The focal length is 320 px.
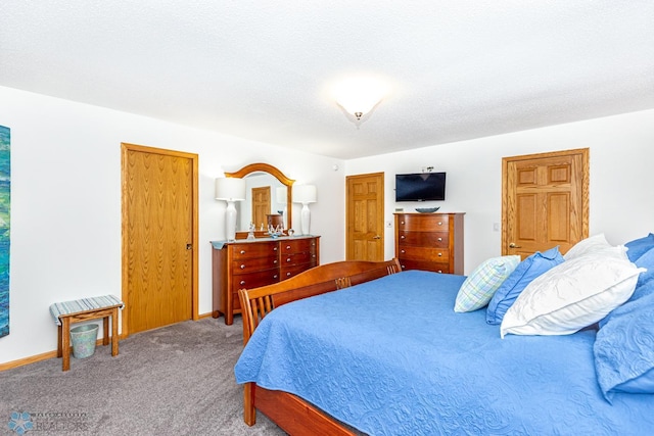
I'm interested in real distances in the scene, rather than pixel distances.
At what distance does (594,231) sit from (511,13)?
306cm

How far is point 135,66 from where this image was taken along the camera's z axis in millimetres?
2322

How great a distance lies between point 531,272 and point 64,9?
2.75 meters

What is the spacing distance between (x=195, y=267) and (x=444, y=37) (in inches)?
137

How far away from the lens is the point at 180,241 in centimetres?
385

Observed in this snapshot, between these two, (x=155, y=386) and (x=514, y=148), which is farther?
(x=514, y=148)

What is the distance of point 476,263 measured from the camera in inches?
178

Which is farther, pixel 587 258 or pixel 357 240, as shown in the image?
pixel 357 240

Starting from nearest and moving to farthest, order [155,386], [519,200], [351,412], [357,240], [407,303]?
[351,412] < [407,303] < [155,386] < [519,200] < [357,240]

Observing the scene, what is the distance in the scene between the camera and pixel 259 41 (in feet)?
6.49

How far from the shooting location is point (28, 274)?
2.83m

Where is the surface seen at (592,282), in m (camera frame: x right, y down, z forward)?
(1.02, 0.25, 1.25)

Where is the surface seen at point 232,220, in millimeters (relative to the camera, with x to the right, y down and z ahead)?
(-1202, 26, 4125)

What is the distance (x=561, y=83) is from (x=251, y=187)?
3538mm

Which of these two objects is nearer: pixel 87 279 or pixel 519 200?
pixel 87 279

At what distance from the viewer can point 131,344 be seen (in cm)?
318

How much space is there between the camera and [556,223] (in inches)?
155

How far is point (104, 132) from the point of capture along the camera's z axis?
3.26 m

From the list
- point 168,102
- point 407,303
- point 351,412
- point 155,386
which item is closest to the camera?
point 351,412

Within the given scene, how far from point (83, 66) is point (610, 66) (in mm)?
3806

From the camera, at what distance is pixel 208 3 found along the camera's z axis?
164 cm

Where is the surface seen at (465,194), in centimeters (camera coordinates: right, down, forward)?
(199, -34, 466)

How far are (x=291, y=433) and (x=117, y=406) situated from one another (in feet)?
4.24
